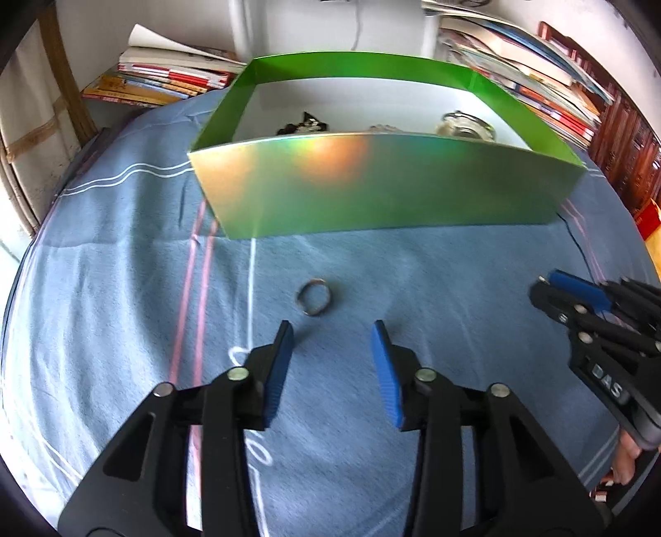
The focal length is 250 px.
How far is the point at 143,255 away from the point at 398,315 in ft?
0.61

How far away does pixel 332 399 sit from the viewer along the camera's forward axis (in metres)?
0.11

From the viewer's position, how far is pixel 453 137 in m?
0.10

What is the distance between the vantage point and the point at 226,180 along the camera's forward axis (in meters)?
0.12

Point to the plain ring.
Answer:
(314, 296)

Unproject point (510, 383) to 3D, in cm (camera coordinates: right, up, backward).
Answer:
(10.7, -7.2, -11.0)

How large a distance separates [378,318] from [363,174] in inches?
3.06

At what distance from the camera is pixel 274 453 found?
9.7 centimetres

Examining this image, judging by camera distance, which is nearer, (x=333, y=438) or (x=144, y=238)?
(x=333, y=438)

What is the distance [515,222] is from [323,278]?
164mm

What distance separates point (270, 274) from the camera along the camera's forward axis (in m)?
0.15

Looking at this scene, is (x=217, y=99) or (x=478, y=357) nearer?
(x=478, y=357)

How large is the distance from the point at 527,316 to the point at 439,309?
71 millimetres

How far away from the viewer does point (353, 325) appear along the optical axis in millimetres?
135

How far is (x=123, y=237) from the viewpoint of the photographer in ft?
0.54

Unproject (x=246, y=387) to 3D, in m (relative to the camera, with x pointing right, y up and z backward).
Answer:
(-0.027, -0.040, -0.072)

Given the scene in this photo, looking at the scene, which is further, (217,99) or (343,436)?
(217,99)

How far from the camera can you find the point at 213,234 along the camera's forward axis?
0.549 feet
